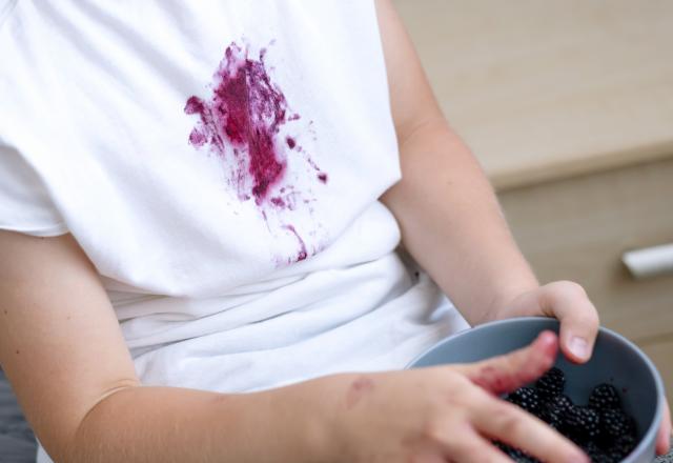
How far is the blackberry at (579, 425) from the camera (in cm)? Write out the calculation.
Edge pixels: (563, 422), (599, 422)
Actual size ≈ 1.9 cm
Apparent size = 599 − 563 = 36 px
Focal length ≈ 1680 px
Distance from the camera = focal length × actual size ÷ apparent size = 1680 × 1.9 ÷ 36 = 88.7 cm
